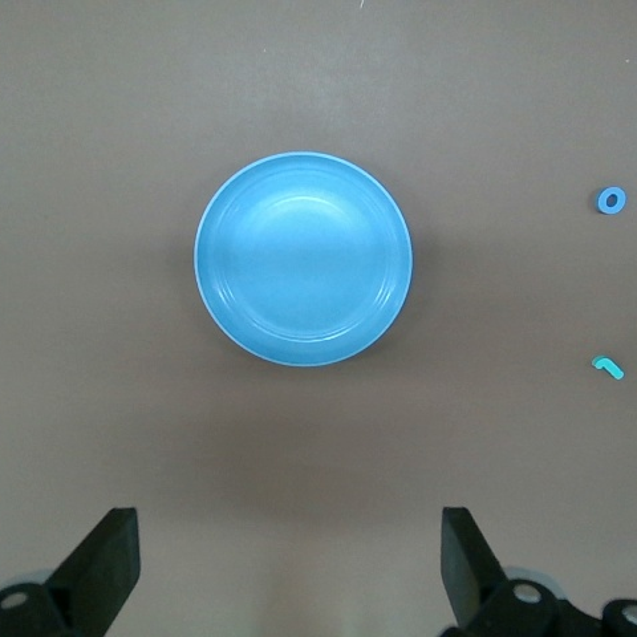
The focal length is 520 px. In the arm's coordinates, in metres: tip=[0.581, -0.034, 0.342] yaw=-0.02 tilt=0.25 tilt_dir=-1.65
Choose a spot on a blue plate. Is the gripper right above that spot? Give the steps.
Blue plate: at (303, 244)
Going straight down, the gripper lands at: (317, 269)
Offset right in the picture ≈ -0.012 m
Offset up in the picture ≈ 0.024 m
Picture right, in the arm's axes = (cos(yaw), sin(yaw)) = (cos(-0.02), sin(-0.02)) = (1.000, -0.020)
Picture up, in the arm's axes = (-sin(yaw), cos(yaw)) = (0.020, 1.000)
Move = offset right × picture right + offset up × picture up = -0.012 × (1.000, -0.020) + 0.024 × (0.020, 1.000) = (-0.012, 0.024) m
Target = tip + move = (0.581, -0.034) + (-0.012, 0.024) = (0.569, -0.010) m
Length of the move = √((-0.012)² + 0.024²) = 0.027 m
Lined up (within 0.02 m)? 0.027 ≥ 0.02, so no
